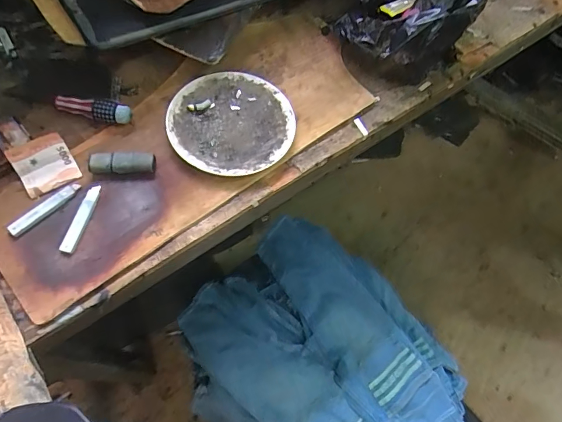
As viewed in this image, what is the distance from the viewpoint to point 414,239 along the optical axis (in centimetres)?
141.4

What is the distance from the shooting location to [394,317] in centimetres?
90.2

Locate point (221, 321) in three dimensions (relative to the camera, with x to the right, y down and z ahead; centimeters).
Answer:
(-12.2, 22.8, 84.5)

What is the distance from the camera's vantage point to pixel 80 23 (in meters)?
0.51

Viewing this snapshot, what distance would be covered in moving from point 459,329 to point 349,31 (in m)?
1.05

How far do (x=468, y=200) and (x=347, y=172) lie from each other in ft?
1.53

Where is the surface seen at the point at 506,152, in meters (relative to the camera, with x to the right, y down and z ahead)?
(0.877, -0.228, 1.597)

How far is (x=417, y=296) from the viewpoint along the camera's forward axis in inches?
52.72

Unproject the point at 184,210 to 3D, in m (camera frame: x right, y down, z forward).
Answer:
(-0.122, 0.000, 0.520)

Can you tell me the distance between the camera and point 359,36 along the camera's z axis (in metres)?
0.62

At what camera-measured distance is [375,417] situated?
0.81m

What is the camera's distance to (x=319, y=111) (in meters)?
0.61

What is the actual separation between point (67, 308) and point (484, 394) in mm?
1240

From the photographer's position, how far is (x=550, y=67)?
1.74 meters

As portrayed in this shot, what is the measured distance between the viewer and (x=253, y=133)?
576 mm

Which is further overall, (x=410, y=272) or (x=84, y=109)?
(x=410, y=272)

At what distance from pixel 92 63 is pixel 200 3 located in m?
0.18

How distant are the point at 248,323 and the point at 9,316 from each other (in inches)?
17.92

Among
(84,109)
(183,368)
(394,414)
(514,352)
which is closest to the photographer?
(84,109)

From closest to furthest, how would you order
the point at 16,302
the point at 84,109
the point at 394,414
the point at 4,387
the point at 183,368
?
the point at 4,387, the point at 16,302, the point at 84,109, the point at 394,414, the point at 183,368

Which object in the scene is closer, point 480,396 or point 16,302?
point 16,302

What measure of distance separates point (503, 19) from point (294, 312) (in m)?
0.69

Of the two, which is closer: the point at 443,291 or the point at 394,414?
the point at 394,414
